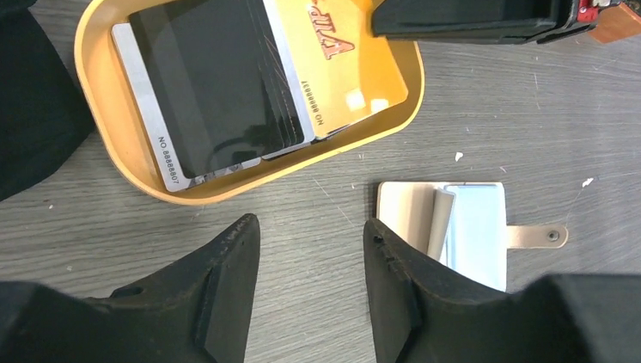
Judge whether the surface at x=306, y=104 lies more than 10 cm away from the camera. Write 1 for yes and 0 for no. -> 1
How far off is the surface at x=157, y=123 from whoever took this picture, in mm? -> 176 mm.
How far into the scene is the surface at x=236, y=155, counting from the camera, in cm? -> 18.6 cm.
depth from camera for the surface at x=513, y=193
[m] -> 0.363 m.
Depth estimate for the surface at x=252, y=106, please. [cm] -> 18.5 cm.
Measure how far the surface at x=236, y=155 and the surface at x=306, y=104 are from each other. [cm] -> 4.4 cm.
